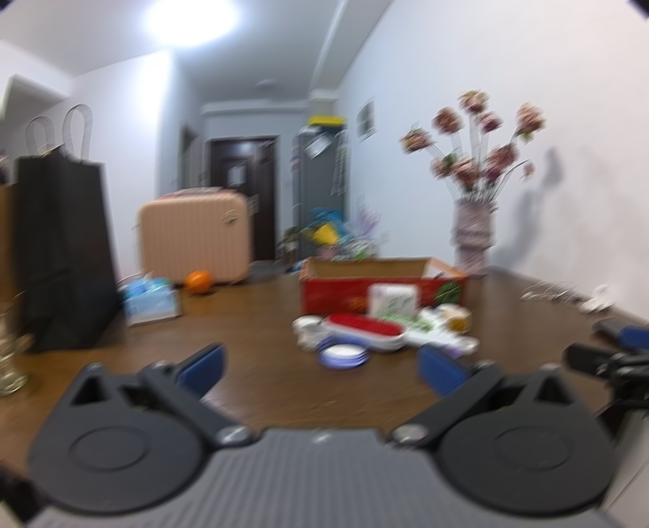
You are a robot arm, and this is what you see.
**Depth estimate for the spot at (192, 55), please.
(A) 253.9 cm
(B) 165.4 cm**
(A)

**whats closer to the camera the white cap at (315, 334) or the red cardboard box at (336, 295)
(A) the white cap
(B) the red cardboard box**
(A)

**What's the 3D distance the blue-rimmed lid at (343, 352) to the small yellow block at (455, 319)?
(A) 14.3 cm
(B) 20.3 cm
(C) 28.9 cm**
(B)

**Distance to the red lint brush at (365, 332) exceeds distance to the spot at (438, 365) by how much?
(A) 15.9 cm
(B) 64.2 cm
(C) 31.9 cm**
(C)

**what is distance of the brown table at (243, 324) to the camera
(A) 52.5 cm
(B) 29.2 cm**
(A)

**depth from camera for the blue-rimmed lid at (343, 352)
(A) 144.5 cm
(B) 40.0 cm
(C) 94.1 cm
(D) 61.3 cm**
(B)

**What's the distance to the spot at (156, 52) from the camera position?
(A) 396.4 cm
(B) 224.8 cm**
(B)

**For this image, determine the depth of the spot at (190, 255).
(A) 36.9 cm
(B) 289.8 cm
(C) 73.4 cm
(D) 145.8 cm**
(C)

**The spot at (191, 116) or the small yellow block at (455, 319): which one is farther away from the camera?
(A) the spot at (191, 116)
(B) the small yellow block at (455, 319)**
(A)

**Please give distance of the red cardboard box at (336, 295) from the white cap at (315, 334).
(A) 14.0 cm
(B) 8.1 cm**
(A)

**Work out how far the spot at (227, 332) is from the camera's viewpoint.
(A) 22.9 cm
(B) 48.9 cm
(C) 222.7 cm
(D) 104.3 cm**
(B)

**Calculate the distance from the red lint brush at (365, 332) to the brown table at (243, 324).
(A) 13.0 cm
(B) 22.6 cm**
(B)

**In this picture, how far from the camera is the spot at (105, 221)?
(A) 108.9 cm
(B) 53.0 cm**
(B)

